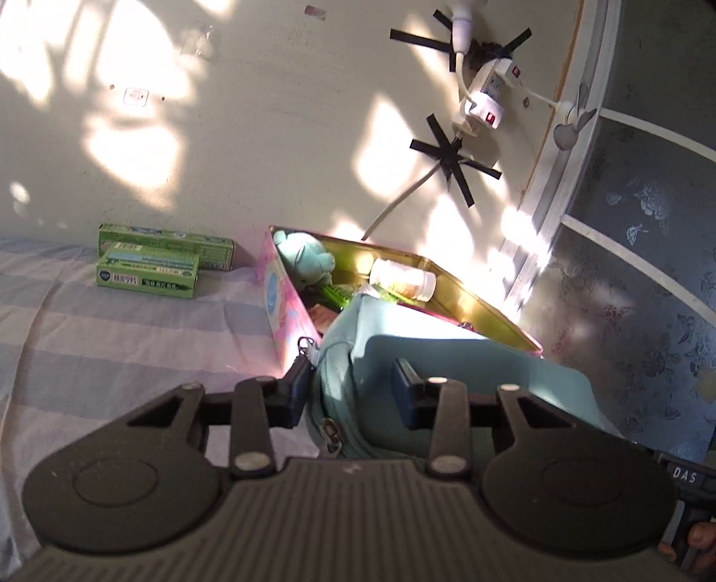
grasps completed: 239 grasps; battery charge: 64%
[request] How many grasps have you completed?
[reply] I have completed 239 grasps.
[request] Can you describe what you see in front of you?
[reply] I see a striped sheet with two small cartons, an open box of assorted items and a zipped pouch on it, against a sunlit wall with taped-up cables and a patterned panel to the right.
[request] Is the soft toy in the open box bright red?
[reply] No, the soft toy in the open box is light teal, not bright red.
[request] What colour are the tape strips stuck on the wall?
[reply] The tape strips on the wall are black.
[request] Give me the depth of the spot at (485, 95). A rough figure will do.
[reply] The camera is separated from the spot at (485, 95) by 17 in.
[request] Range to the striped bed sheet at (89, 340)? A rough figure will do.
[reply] In this image, the depth of the striped bed sheet at (89, 340) is roughly 9 in.
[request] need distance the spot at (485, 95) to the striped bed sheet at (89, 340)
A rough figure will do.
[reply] Straight-line distance, the spot at (485, 95) to the striped bed sheet at (89, 340): 23 in.
